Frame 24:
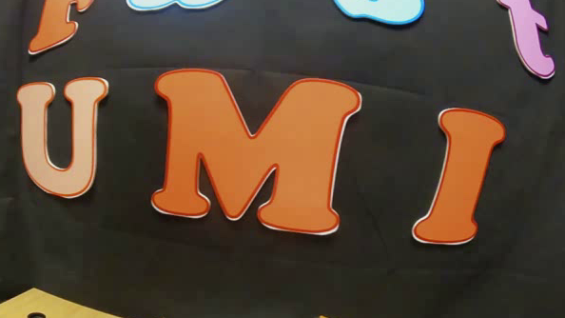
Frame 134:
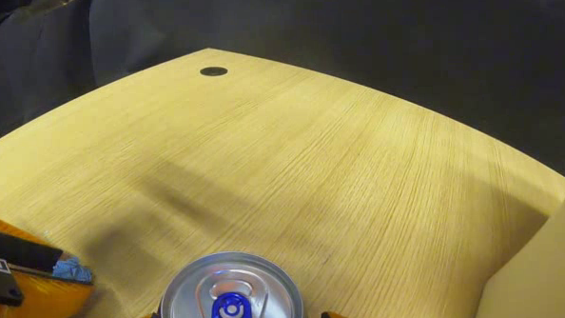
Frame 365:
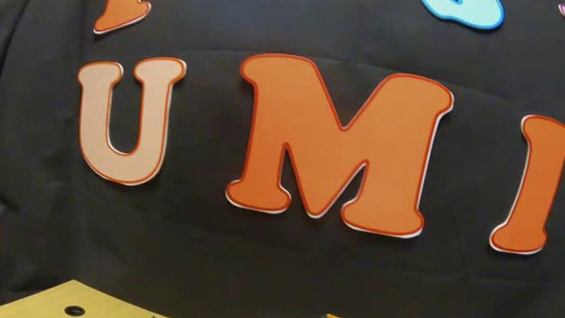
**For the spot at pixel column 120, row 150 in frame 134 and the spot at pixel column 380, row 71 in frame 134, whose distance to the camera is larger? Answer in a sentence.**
Of the spot at pixel column 120, row 150 in frame 134 and the spot at pixel column 380, row 71 in frame 134, the camera is farther from the spot at pixel column 380, row 71 in frame 134.

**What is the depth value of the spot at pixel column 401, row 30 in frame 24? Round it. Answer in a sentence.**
The distance between the lens and the spot at pixel column 401, row 30 in frame 24 is 19 in.

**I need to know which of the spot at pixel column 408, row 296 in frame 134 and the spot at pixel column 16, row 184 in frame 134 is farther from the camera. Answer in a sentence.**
Looking at the spot at pixel column 408, row 296 in frame 134 and the spot at pixel column 16, row 184 in frame 134, the one further back is the spot at pixel column 16, row 184 in frame 134.

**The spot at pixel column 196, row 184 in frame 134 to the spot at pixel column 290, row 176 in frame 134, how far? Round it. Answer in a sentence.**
distance from the spot at pixel column 196, row 184 in frame 134 to the spot at pixel column 290, row 176 in frame 134 is roughly 4 in

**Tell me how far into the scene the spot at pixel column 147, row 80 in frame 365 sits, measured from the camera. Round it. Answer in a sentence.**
The distance from the camera to the spot at pixel column 147, row 80 in frame 365 is 20 in.

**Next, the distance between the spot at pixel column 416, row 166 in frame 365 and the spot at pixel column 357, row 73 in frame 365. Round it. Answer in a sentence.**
The straight-line distance between the spot at pixel column 416, row 166 in frame 365 and the spot at pixel column 357, row 73 in frame 365 is 7 in.

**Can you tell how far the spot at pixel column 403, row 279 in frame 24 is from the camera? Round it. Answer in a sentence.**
From the look of it, the spot at pixel column 403, row 279 in frame 24 is 20 in from the camera.

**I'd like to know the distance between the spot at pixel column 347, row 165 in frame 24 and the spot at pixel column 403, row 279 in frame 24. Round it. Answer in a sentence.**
As the crow flies, the spot at pixel column 347, row 165 in frame 24 to the spot at pixel column 403, row 279 in frame 24 is 11 in.

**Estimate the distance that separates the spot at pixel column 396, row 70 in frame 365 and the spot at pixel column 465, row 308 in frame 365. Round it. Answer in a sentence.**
The spot at pixel column 396, row 70 in frame 365 and the spot at pixel column 465, row 308 in frame 365 are 20 in apart.

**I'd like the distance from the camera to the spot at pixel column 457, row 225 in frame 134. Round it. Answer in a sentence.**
The picture puts the spot at pixel column 457, row 225 in frame 134 at a depth of 12 in.

